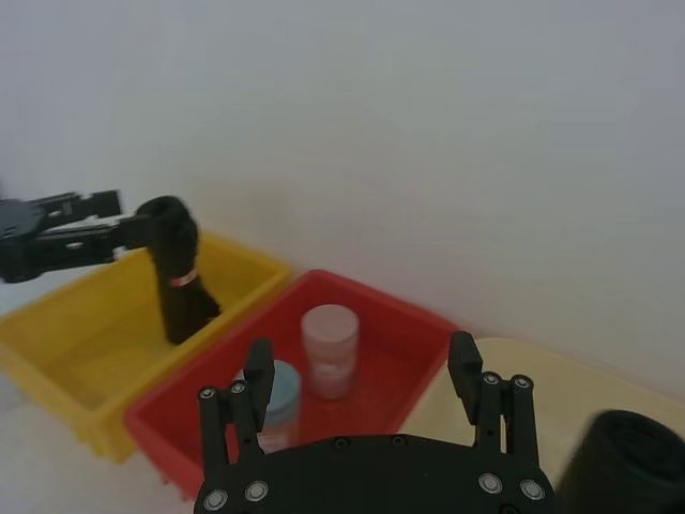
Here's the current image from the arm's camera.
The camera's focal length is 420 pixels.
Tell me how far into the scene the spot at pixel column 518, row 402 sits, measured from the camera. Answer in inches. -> 5.6 inches
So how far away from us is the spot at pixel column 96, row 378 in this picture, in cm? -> 41.3 centimetres
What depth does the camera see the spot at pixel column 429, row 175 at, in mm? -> 367 millimetres
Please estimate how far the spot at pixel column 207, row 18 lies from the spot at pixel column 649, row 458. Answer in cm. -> 47.4 centimetres
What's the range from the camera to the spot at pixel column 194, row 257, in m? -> 0.407 metres
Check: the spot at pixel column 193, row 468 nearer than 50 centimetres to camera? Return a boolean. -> true
